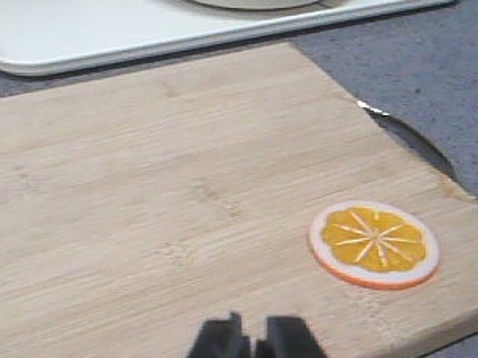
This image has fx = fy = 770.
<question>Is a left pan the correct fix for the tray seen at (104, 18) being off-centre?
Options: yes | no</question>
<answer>yes</answer>
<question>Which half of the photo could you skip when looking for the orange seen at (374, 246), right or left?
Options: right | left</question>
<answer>left</answer>
